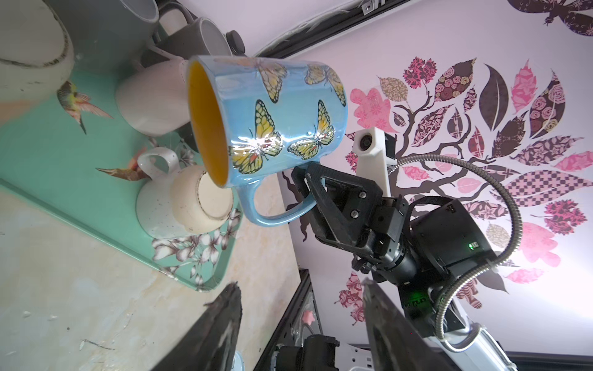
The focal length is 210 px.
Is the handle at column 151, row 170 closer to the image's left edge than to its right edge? Yes
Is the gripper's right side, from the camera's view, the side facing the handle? No
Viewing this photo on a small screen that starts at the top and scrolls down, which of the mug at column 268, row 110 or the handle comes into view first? The mug
